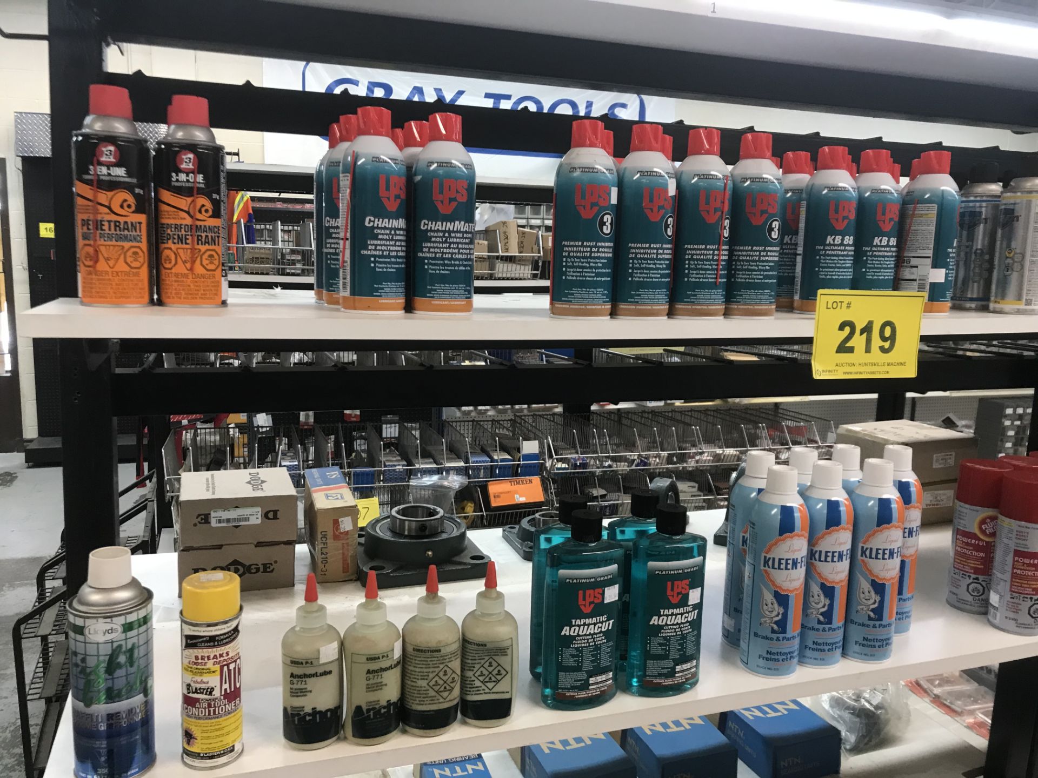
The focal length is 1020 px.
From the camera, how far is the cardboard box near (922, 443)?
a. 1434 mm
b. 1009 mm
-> a
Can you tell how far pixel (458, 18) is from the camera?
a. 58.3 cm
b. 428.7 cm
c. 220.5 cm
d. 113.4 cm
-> d
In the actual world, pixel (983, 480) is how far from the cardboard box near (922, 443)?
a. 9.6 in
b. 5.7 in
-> a
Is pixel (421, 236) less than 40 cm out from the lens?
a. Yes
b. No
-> b
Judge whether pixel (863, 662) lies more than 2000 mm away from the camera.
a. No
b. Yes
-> a
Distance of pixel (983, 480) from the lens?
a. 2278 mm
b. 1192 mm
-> b
